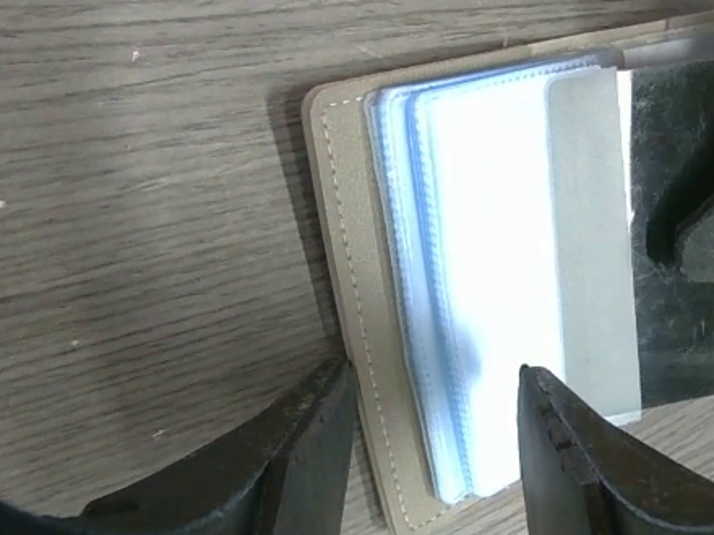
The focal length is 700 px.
Operator: distance gripper fingertips→the flat grey folding card holder at x=339, y=226? No need to be exact.
Robot: 4 centimeters
